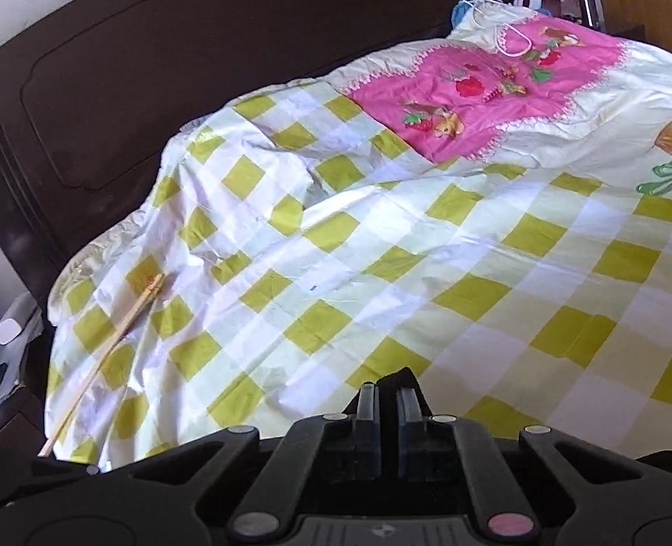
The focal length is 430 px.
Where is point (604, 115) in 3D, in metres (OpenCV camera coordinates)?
(0.457, -0.283, 0.617)

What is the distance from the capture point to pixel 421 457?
83 mm

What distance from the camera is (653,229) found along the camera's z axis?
361mm

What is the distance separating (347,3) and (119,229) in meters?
0.749

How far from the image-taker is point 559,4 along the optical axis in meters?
1.187

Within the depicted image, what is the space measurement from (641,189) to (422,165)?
0.334m

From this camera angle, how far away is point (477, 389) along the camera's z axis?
1.000 ft

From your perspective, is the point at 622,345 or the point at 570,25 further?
the point at 570,25

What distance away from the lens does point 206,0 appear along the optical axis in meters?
0.798

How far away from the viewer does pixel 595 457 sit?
0.067 m

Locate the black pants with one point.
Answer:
[392,382]

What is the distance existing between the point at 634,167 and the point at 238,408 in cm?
55.9

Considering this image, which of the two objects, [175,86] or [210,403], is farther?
[175,86]

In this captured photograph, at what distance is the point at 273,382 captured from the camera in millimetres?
404

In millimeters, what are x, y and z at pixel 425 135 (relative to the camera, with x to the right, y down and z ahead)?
(147, -232, 697)

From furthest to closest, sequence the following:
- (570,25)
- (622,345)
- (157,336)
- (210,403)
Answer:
(570,25), (157,336), (210,403), (622,345)

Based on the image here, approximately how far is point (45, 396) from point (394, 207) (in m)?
0.657

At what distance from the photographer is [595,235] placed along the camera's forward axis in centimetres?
39.2
